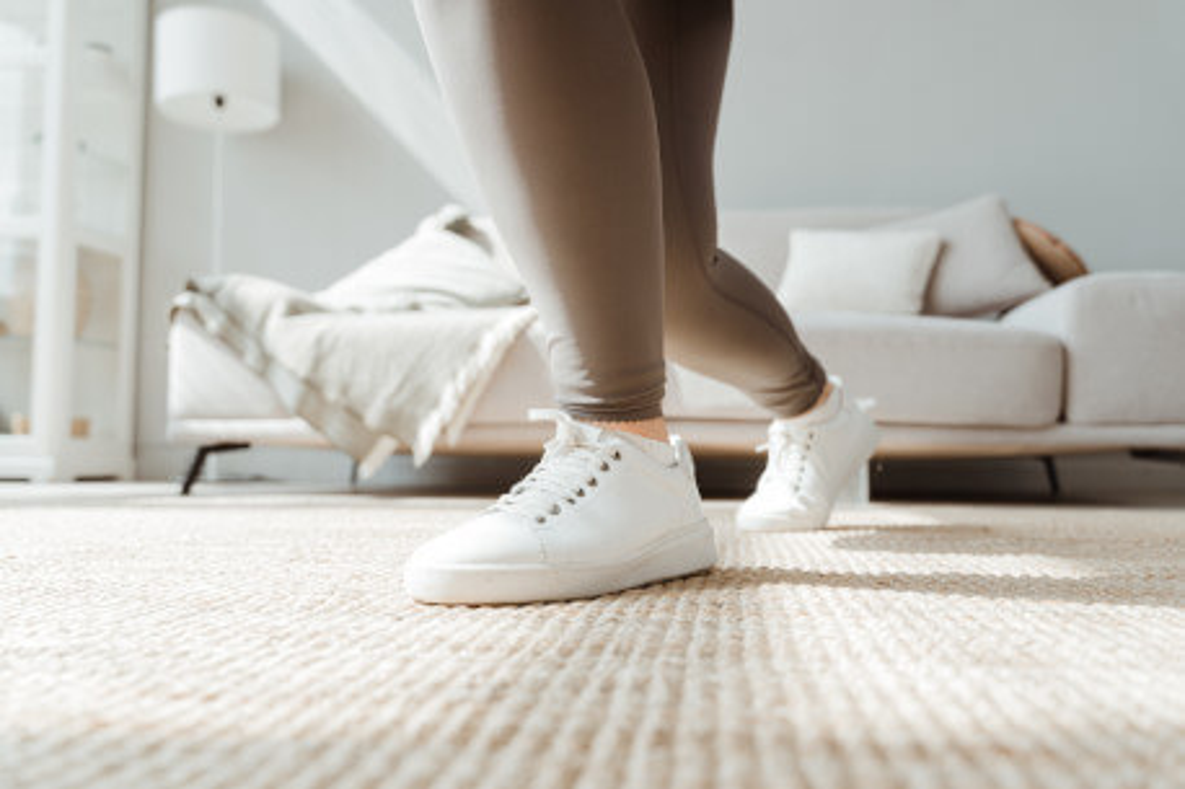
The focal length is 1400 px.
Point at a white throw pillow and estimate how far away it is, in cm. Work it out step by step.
Pixel: (860, 270)
Edge pixels: (782, 275), (932, 265)
Size in pixels = sqrt((932 - 782)^2 + (275 - 265)^2) = 150 px
Actual size: about 32.0 cm
Distance from the camera = focal length * actual size / size in pixels = 1400 * 32.0 / 150 = 298.7 cm
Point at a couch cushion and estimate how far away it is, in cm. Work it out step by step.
Pixel: (912, 371)
Edge pixels: (674, 376), (1062, 371)
Size in pixels = sqrt((1062 - 674)^2 + (376 - 371)^2) = 388 px
Actual size: about 69.9 cm
Distance from the camera = focal length * actual size / size in pixels = 1400 * 69.9 / 388 = 252.2 cm
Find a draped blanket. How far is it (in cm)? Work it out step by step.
Pixel: (379, 337)
Edge pixels: (174, 311), (534, 319)
Size in pixels = sqrt((534 - 174)^2 + (319 - 311)^2) = 360 px
Actual size: about 68.4 cm
Distance from the camera = focal length * actual size / size in pixels = 1400 * 68.4 / 360 = 266.0 cm
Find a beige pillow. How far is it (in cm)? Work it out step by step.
Pixel: (976, 259)
Edge pixels: (932, 213), (1015, 303)
Size in pixels = sqrt((1015 - 932)^2 + (303 - 213)^2) = 122 px
Actual size: about 25.9 cm
Distance from the camera = focal length * actual size / size in pixels = 1400 * 25.9 / 122 = 297.2 cm
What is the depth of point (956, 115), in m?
3.424
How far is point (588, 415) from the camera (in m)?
1.431
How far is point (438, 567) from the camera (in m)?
1.348
